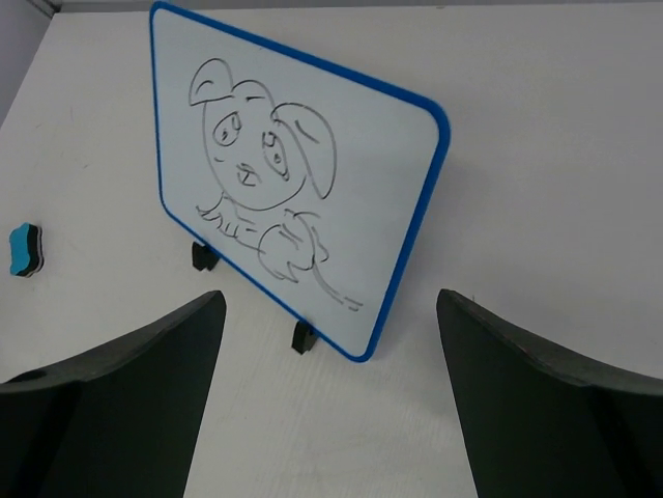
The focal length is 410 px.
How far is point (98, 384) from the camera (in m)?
0.073
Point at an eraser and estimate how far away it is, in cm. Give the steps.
Location: (26, 238)
Edge pixels: (25, 223), (27, 276)
Apparent size = √((27 − 25)² + (276 − 223)²) = 53 px
Real size ≈ 7.4 cm
Distance = focal length × real size / apparent size = 410 × 7.4 / 53 = 57.2 cm
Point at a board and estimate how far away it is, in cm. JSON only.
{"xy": [300, 163], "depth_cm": 29.5}
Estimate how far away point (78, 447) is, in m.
0.067
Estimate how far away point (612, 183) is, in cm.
31.9
